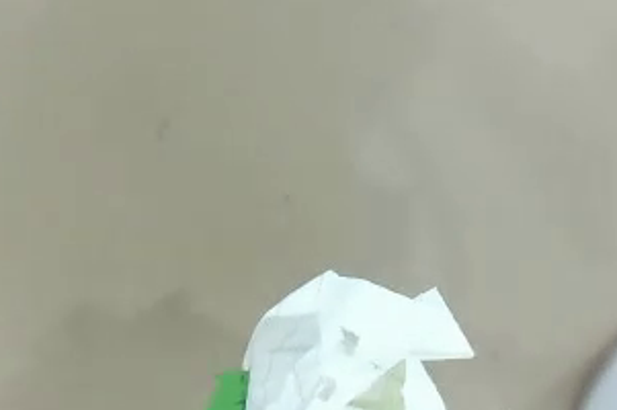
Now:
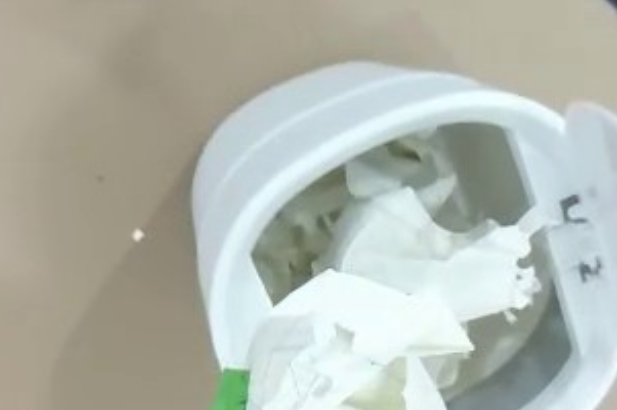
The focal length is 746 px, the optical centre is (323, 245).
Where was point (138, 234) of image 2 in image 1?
out of view
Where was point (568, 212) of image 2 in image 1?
out of view
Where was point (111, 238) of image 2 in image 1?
out of view
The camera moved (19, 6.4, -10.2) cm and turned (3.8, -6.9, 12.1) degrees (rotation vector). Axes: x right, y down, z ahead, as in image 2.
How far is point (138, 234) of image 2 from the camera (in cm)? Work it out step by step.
Same point in image 1: out of view, so can't triangulate
Estimated depth ≈ 33.1 cm
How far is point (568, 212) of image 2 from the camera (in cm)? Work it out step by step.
Same point in image 1: out of view, so can't triangulate
Estimated depth ≈ 22.6 cm
